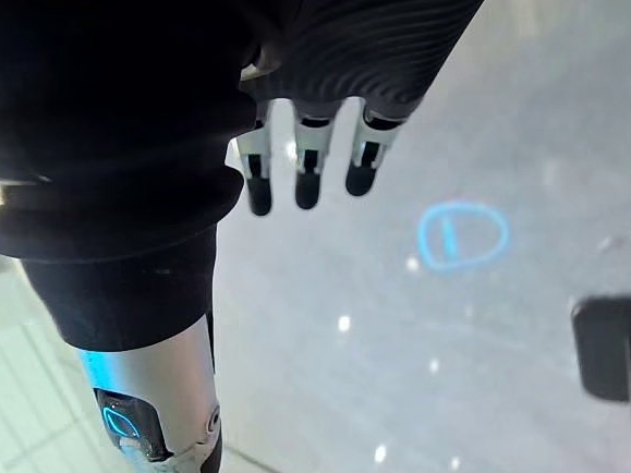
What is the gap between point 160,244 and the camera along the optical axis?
0.195ft

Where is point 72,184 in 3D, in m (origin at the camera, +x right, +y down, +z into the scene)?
(-0.037, -0.008, 0.048)

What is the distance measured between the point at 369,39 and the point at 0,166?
0.243 feet

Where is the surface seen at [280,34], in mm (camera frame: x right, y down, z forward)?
(-7, -38, 63)

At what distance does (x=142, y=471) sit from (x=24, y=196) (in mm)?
90

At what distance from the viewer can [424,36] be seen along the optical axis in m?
0.078

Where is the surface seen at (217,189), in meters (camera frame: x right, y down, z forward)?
(-0.019, -0.009, 0.064)

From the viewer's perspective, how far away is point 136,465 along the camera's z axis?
0.303 feet

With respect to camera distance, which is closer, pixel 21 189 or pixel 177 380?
pixel 21 189

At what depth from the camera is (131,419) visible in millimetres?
81

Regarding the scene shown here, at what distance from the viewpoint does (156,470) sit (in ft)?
0.295

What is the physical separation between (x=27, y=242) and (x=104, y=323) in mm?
22

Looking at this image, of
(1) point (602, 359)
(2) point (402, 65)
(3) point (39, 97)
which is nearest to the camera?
(3) point (39, 97)

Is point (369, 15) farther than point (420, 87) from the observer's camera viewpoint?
No

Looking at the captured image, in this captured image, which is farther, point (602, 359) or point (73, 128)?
point (602, 359)

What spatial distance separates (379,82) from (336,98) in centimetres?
1.3

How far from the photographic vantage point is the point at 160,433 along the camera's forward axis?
84 millimetres

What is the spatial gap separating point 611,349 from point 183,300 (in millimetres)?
208

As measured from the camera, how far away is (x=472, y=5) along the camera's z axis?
0.074 m

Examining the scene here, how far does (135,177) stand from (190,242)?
0.019 m

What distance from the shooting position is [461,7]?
0.073 metres

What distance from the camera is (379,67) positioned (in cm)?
8.6

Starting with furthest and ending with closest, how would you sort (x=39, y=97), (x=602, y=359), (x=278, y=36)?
(x=602, y=359), (x=278, y=36), (x=39, y=97)
